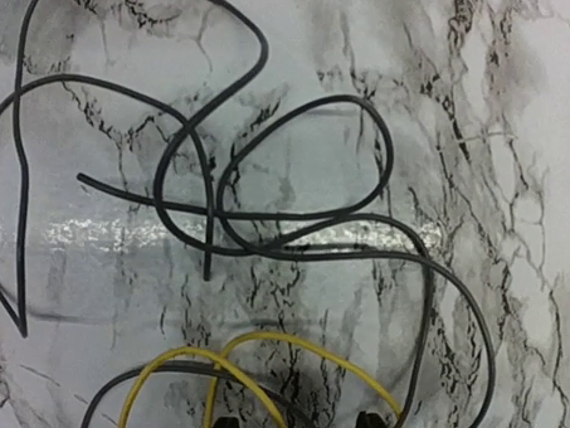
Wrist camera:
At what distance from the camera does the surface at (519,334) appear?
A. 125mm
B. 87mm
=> A. 125mm
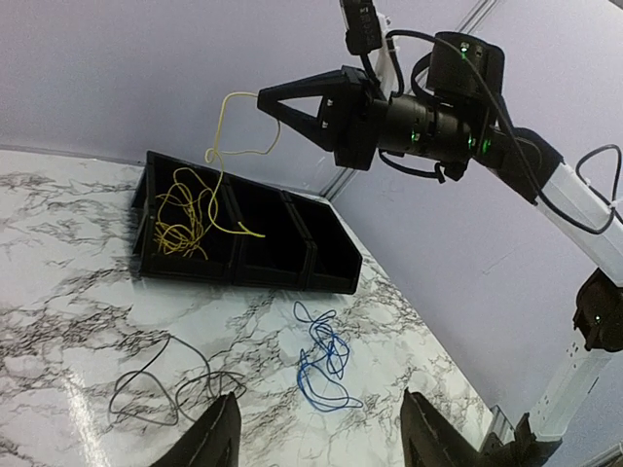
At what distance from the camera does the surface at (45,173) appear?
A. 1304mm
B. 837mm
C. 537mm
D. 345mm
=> D. 345mm
